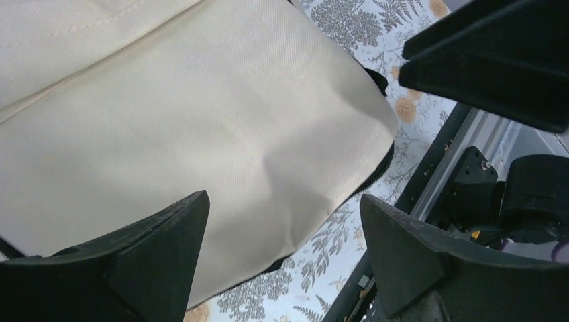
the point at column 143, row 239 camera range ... 86 mm
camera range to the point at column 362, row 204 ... 146 mm
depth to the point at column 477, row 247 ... 81 mm
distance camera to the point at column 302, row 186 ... 212 mm
